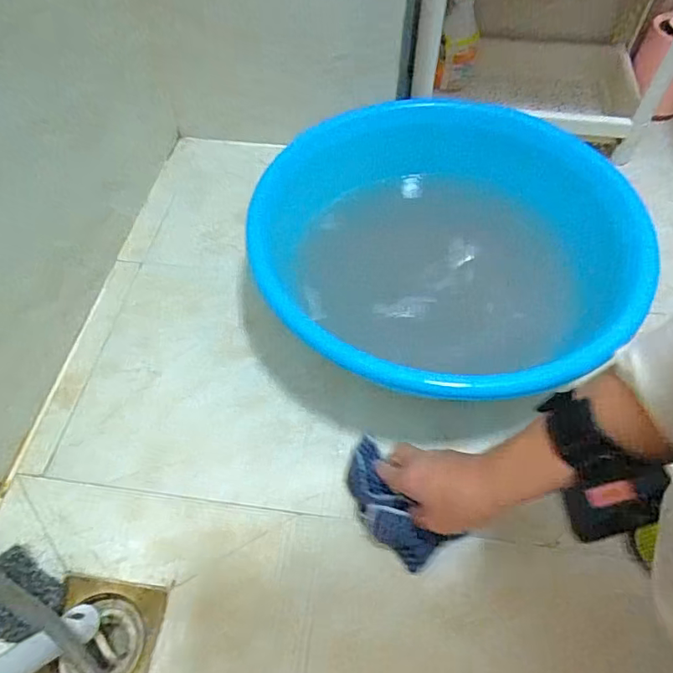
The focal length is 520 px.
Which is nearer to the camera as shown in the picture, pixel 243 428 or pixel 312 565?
pixel 312 565

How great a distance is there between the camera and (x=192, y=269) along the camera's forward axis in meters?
0.702

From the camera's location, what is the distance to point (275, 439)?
56.3 centimetres

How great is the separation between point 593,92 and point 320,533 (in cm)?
94.8

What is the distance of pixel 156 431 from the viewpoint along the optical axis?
57.1cm

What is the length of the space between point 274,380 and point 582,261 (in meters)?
0.360

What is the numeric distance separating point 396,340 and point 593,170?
285 mm

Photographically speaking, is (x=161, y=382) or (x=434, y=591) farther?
(x=161, y=382)

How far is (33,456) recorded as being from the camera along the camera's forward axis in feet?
1.812

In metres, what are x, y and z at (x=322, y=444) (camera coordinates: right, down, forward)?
(-0.015, 0.116, 0.556)

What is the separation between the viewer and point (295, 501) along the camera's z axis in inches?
20.61

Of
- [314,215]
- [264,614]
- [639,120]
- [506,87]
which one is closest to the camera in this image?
[264,614]

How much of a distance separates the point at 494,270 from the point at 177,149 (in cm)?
57.0

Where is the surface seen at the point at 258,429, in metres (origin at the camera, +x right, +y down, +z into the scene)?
(-0.087, 0.103, 0.570)

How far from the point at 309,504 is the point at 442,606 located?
154 mm

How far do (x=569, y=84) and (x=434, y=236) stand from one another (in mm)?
553

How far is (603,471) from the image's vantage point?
35.1 cm

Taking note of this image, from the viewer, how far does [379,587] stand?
18.71 inches

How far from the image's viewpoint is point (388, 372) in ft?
1.451

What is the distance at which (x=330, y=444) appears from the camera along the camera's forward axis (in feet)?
1.821

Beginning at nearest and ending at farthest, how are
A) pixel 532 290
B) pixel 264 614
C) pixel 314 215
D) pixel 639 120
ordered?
pixel 264 614
pixel 532 290
pixel 314 215
pixel 639 120

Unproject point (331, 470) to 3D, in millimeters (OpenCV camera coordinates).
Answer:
(-6, 140, 541)

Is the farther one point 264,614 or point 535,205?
point 535,205
